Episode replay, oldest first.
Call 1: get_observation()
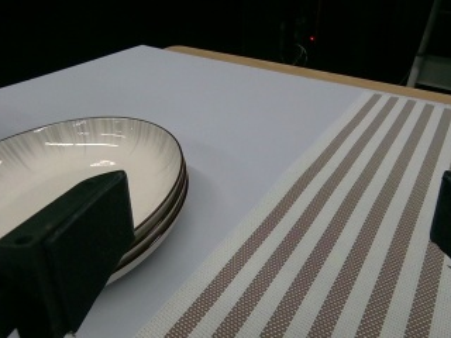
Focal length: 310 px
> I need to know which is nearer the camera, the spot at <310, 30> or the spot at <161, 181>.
The spot at <161, 181>.
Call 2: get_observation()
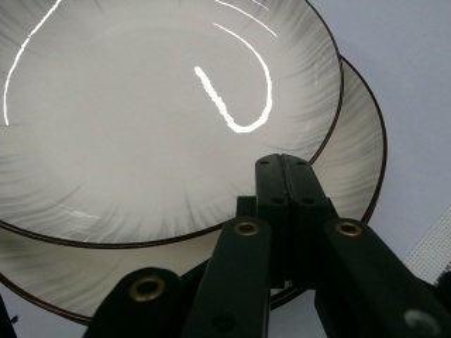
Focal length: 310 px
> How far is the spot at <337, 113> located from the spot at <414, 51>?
14.6 cm.
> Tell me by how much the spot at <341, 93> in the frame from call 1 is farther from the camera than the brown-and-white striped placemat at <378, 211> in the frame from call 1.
19.0 cm.
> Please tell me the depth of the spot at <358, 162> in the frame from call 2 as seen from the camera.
12.3 cm.
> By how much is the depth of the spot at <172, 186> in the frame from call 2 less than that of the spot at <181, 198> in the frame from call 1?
6.3 cm.
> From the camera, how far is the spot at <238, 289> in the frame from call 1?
19.3 cm.
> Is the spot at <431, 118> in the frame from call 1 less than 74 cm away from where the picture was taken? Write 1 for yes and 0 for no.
1
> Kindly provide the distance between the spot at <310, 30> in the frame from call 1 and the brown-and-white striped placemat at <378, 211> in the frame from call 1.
191.0 cm.
